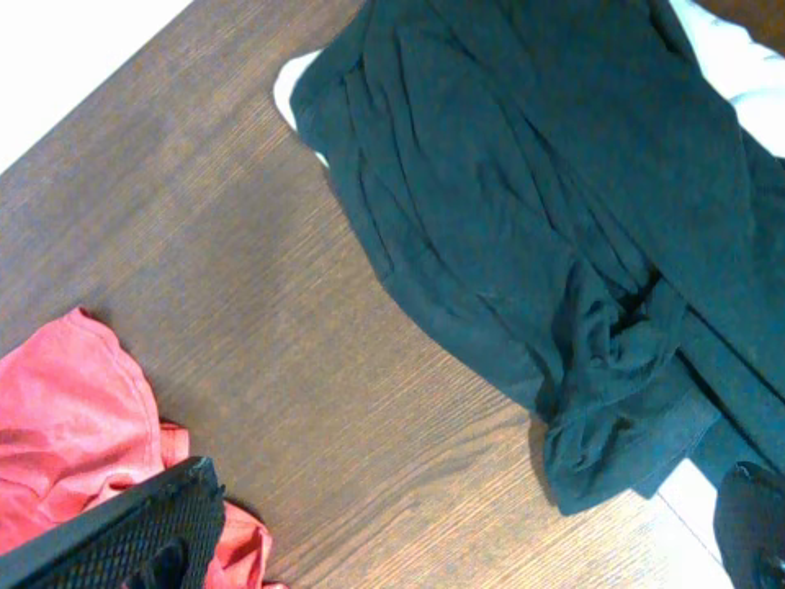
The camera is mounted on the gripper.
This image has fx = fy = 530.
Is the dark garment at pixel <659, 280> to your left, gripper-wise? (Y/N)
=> N
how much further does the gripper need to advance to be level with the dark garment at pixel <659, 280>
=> It's 24.3 cm.
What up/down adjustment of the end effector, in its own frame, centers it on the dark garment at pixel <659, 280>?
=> Move 6.4 cm down.
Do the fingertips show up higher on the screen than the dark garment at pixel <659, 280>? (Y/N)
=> N.
